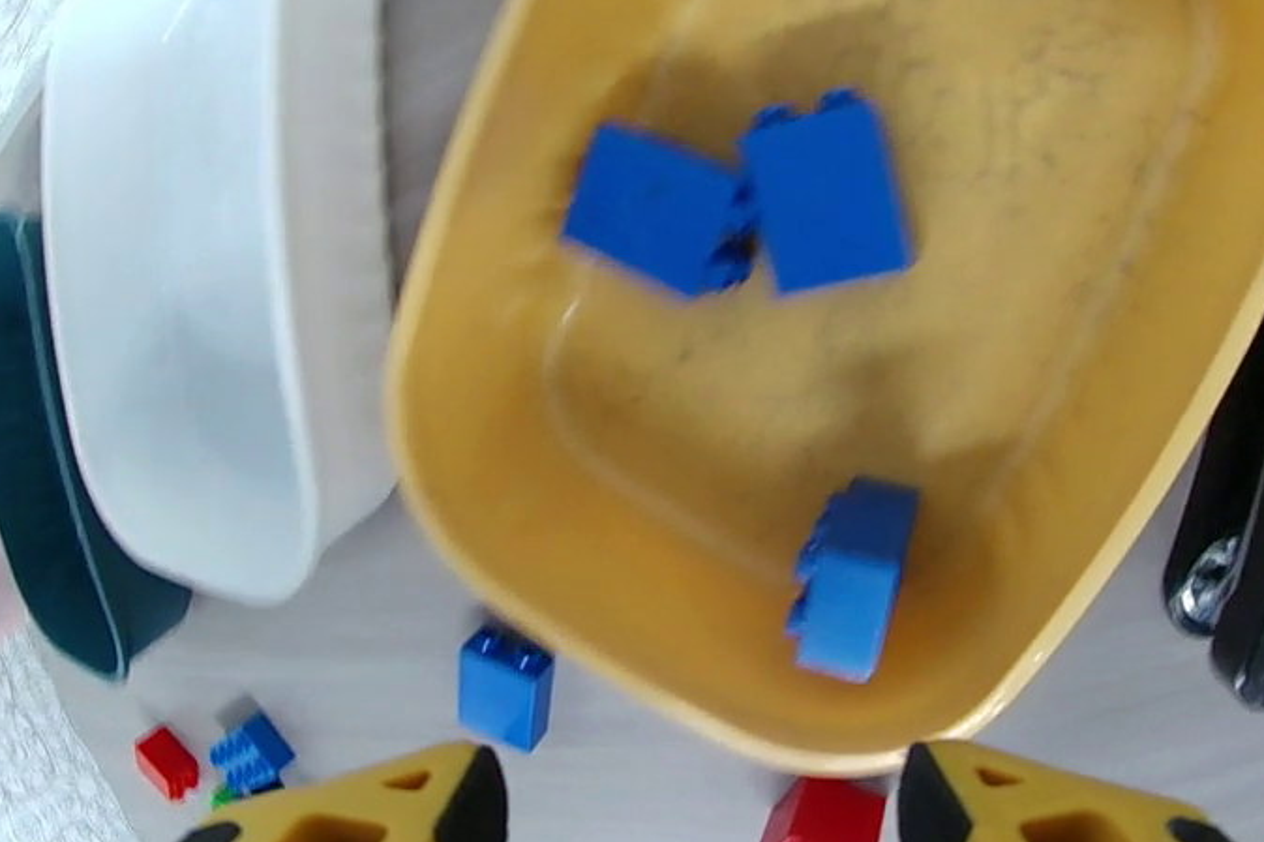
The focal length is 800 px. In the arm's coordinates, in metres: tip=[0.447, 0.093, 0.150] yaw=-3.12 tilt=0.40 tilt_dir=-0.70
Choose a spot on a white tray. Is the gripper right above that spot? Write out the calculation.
White tray: pixel (212, 89)
Spot straight below the gripper: (855, 511)
Offset right in the image: about -0.253 m
Offset up in the image: about 0.134 m
Image right, in the arm's axes = (cos(yaw), sin(yaw)) = (cos(-3.12), sin(-3.12)) = (-1.000, -0.022)
Image up, in the arm's axes = (-sin(yaw), cos(yaw)) = (0.022, -1.000)
Move = offset right * image right + offset up * image up = -0.253 * (-1.000, -0.022) + 0.134 * (0.022, -1.000) = (0.256, -0.128) m
New position = tip + move = (0.447, 0.093) + (0.256, -0.128) = (0.703, -0.035) m
Distance to move = sqrt(0.256^2 + (-0.128)^2) = 0.286 m
Lined up (within 0.02 m)? 0.286 >= 0.02, so no
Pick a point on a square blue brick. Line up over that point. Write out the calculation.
Square blue brick: pixel (503, 672)
Spot straight below the gripper: (855, 511)
Offset right in the image: about -0.119 m
Offset up in the image: about -0.080 m
Image right, in the arm's axes = (cos(yaw), sin(yaw)) = (cos(-3.12), sin(-3.12)) = (-1.000, -0.022)
Image up, in the arm's axes = (-sin(yaw), cos(yaw)) = (0.022, -1.000)
Move = offset right * image right + offset up * image up = -0.119 * (-1.000, -0.022) + (-0.080) * (0.022, -1.000) = (0.117, 0.083) m
New position = tip + move = (0.447, 0.093) + (0.117, 0.083) = (0.564, 0.176) m
Distance to move = sqrt(0.117^2 + 0.083^2) = 0.143 m
Lined up to begin with (within 0.02 m)? 0.143 >= 0.02, so no
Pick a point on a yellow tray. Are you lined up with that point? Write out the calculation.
Yellow tray: pixel (1092, 17)
Spot straight below the gripper: (855, 511)
Offset right in the image: about 0.058 m
Offset up in the image: about 0.124 m
Image right, in the arm's axes = (cos(yaw), sin(yaw)) = (cos(-3.12), sin(-3.12)) = (-1.000, -0.022)
Image up, in the arm's axes = (-sin(yaw), cos(yaw)) = (0.022, -1.000)
Move = offset right * image right + offset up * image up = 0.058 * (-1.000, -0.022) + 0.124 * (0.022, -1.000) = (-0.055, -0.125) m
New position = tip + move = (0.447, 0.093) + (-0.055, -0.125) = (0.392, -0.032) m
Distance to move = sqrt((-0.055)^2 + (-0.125)^2) = 0.137 m
Lined up (within 0.02 m)? 0.137 >= 0.02, so no
